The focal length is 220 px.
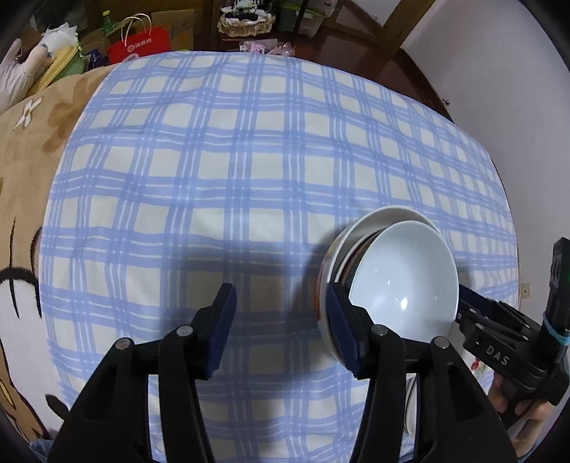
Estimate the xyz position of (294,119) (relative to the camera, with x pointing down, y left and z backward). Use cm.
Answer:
(-12.0, -1.3, -21.2)

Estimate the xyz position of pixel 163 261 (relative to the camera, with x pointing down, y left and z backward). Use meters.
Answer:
(0.022, 0.092, -0.152)

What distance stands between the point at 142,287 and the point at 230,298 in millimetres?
92

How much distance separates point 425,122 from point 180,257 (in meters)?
0.40

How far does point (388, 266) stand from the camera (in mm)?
152

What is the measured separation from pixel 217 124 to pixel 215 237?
0.389 feet

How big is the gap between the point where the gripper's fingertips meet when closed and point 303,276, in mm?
49

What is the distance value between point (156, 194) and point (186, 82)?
0.15 meters

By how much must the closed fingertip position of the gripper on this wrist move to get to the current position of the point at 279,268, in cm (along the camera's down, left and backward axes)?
(-0.6, 0.2, -4.3)

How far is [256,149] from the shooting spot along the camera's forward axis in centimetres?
19.9

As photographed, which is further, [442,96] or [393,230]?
[442,96]

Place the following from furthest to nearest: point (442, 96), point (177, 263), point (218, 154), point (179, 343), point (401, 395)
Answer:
1. point (442, 96)
2. point (218, 154)
3. point (177, 263)
4. point (179, 343)
5. point (401, 395)

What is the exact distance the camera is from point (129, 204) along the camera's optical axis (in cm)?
15.6

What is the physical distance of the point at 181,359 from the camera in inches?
2.23

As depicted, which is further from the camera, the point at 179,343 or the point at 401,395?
the point at 179,343

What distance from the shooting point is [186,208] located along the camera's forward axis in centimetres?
17.4

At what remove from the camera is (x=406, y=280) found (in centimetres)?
15.4

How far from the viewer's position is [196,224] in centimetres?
17.1

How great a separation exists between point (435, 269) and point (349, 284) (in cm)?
8.6

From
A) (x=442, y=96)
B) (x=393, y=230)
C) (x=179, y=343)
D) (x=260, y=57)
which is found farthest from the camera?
(x=442, y=96)

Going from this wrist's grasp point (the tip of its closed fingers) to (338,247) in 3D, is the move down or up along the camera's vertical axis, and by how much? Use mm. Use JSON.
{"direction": "up", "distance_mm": 26}

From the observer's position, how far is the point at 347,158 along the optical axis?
8.37 inches

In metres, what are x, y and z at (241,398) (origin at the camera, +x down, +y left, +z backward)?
(0.136, 0.034, -0.140)

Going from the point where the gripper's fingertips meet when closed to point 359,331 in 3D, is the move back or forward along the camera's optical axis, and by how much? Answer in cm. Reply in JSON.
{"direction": "back", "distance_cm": 5.8}

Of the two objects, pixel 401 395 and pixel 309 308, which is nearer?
pixel 401 395

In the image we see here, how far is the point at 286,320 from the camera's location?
0.16 meters

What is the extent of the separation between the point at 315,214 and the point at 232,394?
0.17 metres
